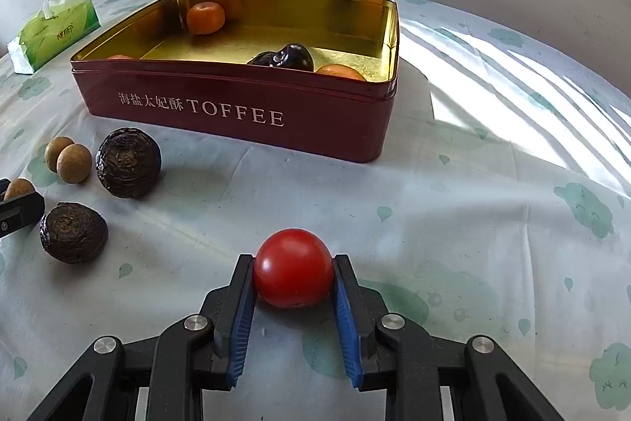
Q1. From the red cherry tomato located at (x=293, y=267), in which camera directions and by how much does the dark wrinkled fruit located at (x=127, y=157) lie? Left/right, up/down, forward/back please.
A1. left: 0.088 metres, up: 0.043 metres, forward: 0.042 metres

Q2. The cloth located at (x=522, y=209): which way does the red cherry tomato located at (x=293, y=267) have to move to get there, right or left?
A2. right

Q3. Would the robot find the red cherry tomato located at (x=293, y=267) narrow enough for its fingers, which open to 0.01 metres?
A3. no

